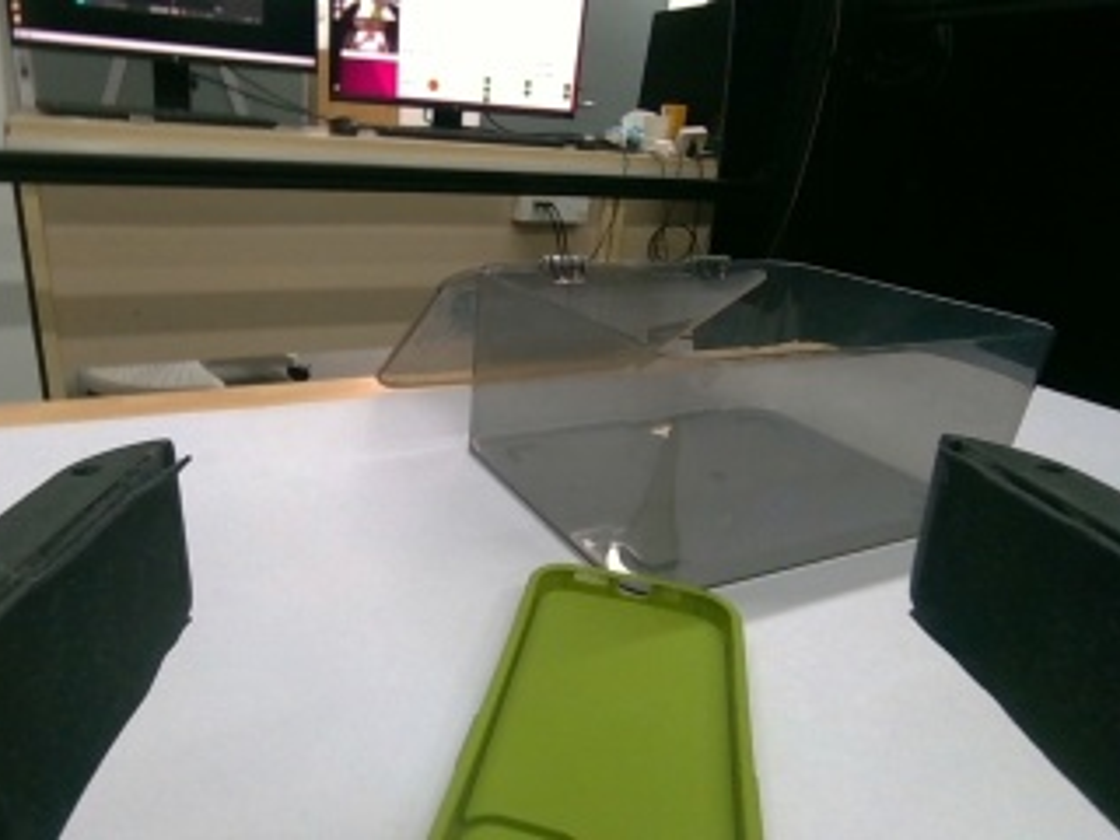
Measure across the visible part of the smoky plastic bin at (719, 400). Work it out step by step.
Physical size ~ 26.1 cm
Edges: (470, 421), (1020, 421)
Size in pixels = 1020 - 470 = 550 px
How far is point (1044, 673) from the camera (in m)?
0.076
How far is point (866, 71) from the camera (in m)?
1.392
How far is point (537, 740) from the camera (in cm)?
21.9
